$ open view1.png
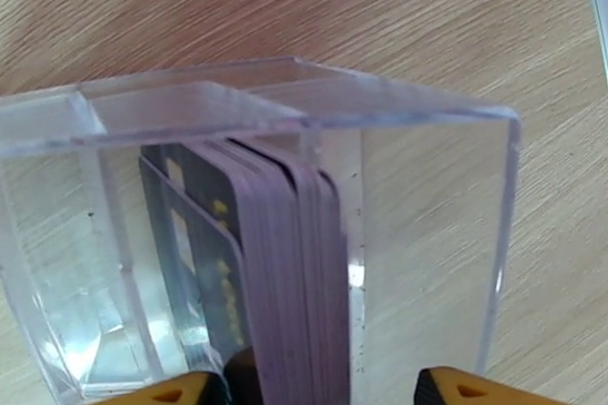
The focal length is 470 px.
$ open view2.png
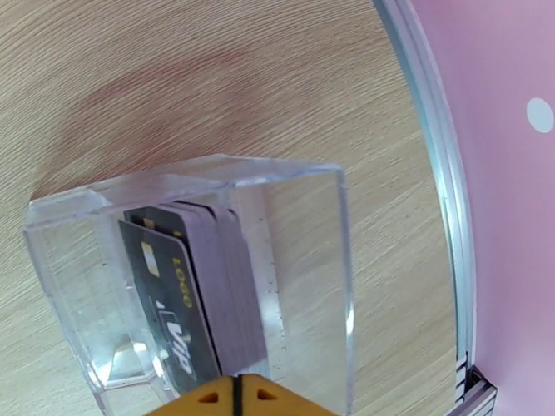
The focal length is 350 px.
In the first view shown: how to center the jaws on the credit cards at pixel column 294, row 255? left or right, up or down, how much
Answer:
Correction is 0.5 cm to the left and 4.3 cm up.
